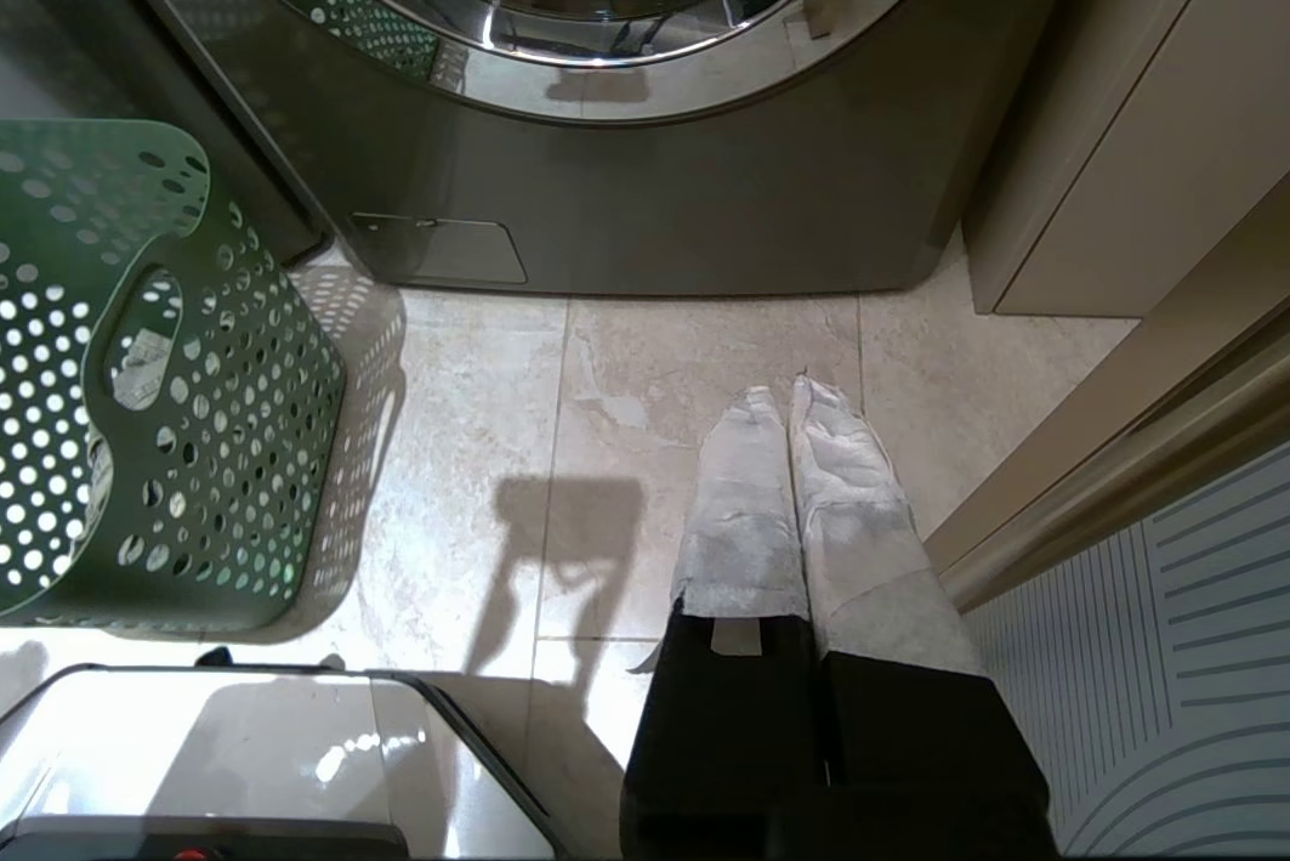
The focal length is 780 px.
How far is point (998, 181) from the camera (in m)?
0.818
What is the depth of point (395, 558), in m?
0.835
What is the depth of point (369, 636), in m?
0.805
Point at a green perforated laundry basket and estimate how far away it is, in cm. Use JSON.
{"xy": [119, 550], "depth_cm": 54.4}
